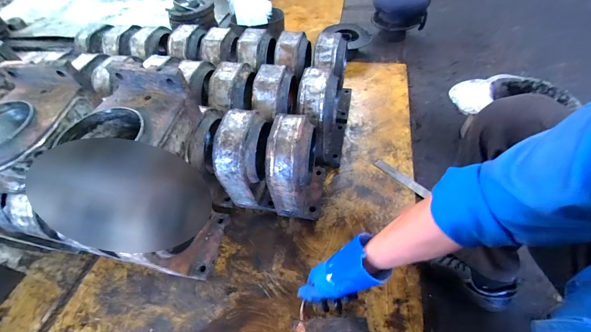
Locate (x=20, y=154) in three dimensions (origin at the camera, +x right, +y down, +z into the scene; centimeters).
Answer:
(-58.2, -2.5, 54.3)

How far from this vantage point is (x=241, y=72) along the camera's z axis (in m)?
0.836

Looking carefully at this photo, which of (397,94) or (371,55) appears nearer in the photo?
(397,94)

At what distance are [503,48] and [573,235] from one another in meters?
1.629

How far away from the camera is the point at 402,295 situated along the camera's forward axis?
0.688 metres

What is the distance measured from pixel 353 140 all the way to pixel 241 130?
21.11 inches

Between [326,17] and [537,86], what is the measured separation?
4.562 feet

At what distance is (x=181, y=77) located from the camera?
0.592 metres

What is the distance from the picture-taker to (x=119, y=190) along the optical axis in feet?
1.843

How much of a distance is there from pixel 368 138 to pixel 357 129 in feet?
0.230

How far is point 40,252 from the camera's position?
828 millimetres

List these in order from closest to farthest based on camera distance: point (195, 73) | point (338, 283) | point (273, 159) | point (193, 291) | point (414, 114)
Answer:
point (338, 283) → point (273, 159) → point (193, 291) → point (195, 73) → point (414, 114)

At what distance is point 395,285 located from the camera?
2.318 feet

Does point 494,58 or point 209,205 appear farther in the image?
point 494,58

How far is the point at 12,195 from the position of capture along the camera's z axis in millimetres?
596

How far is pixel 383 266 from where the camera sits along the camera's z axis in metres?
0.464

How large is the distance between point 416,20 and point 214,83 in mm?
1230

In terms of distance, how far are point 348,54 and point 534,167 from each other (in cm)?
123.9

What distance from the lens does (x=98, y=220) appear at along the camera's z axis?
54.6cm

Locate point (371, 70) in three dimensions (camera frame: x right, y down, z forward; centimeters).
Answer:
(40.3, -50.2, 135.7)

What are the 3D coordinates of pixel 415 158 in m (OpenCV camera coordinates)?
(0.459, -0.029, 0.985)

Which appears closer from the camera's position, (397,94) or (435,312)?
(435,312)

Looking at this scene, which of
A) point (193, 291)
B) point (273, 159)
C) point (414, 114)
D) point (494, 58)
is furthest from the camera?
point (494, 58)
